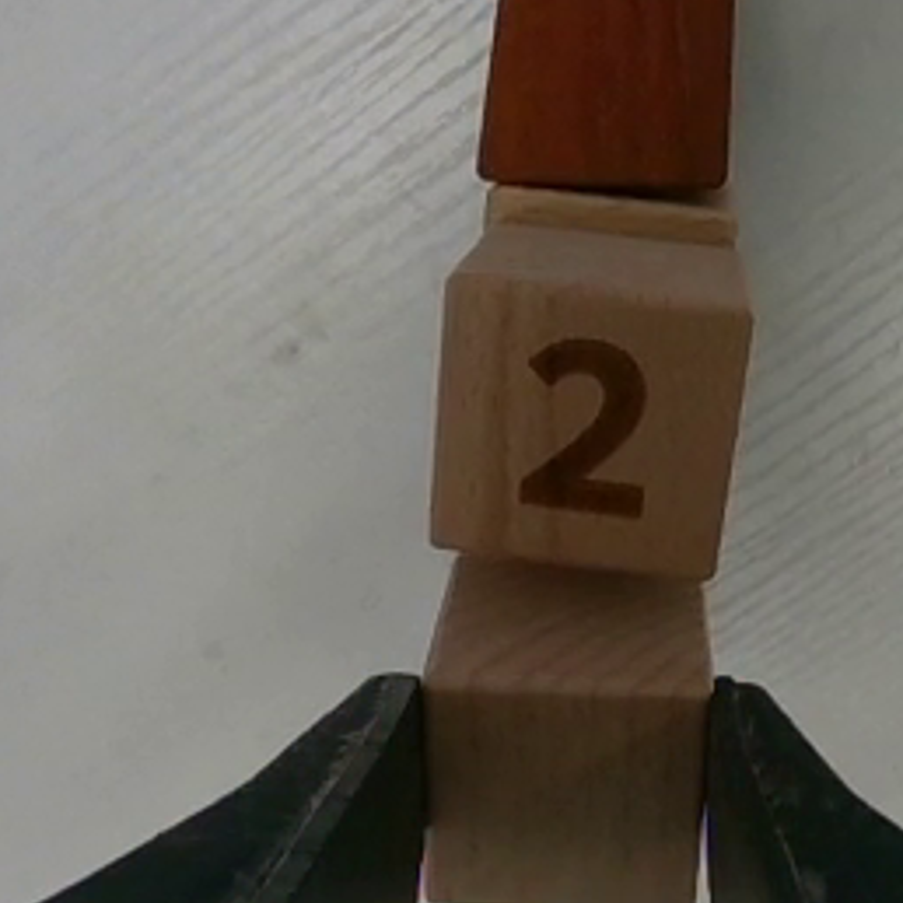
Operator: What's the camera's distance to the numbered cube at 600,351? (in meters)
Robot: 0.133m
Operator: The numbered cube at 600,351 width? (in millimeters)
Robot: 30mm
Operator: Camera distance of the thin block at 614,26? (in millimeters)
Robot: 167mm
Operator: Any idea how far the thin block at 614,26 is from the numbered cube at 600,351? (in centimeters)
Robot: 5.7cm
